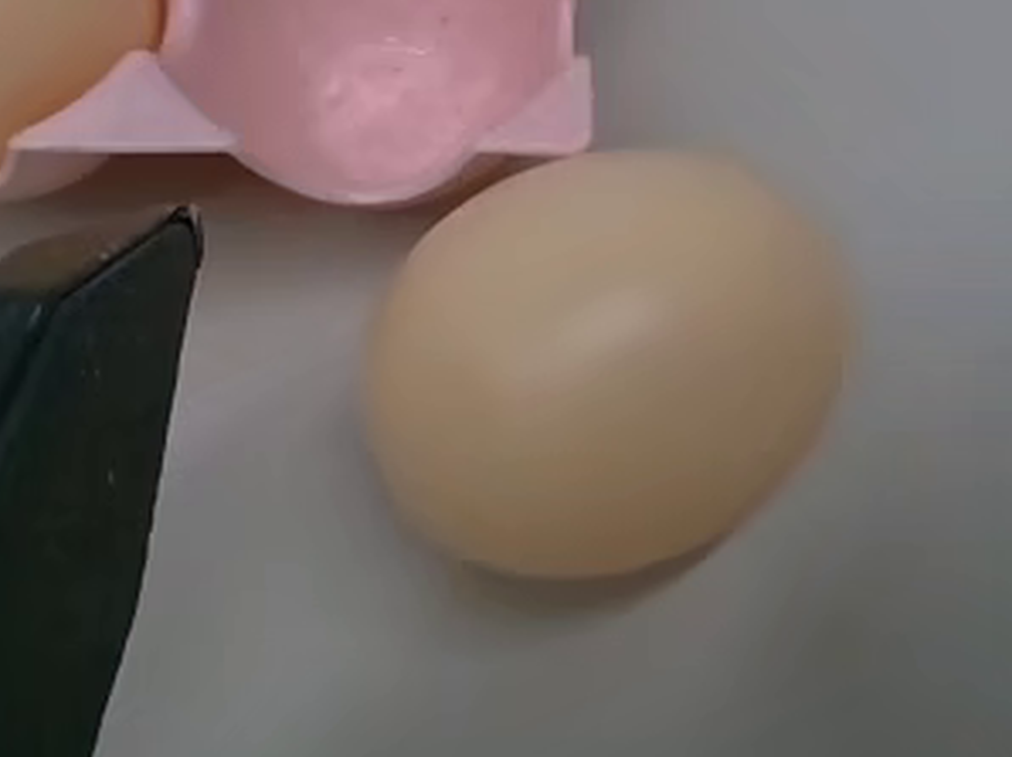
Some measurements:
> how wide would u say the smooth tan oval egg at x=609, y=347 is
A) 0.3 inches
B) 0.9 inches
C) 0.5 inches
D) 1.7 inches
D
> camera to the smooth tan oval egg at x=609, y=347 distance pls
A) 4.3 inches
B) 9.2 inches
A
